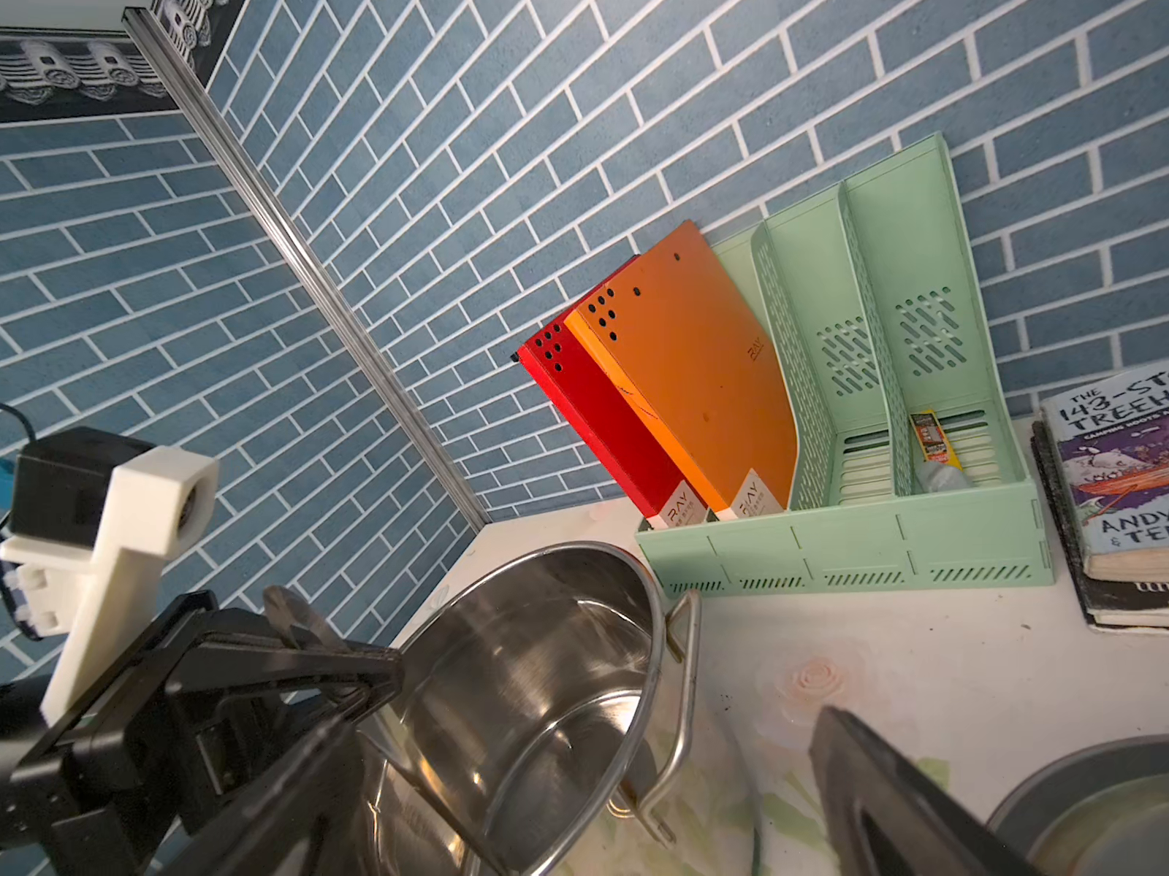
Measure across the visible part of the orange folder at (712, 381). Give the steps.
True size ≈ 26.8 cm
Opposite edges: (625, 267), (791, 483)
Size in the image = √((791 - 625)² + (483 - 267)²) = 272 px
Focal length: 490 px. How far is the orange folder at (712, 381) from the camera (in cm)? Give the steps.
Depth = focal length · true size / size in the image = 490 · 26.8 / 272 = 48.3 cm
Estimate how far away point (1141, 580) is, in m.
0.316
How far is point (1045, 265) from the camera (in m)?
0.463
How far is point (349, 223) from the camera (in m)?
0.820
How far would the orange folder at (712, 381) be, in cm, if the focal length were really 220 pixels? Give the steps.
Depth = focal length · true size / size in the image = 220 · 26.8 / 272 = 21.7 cm
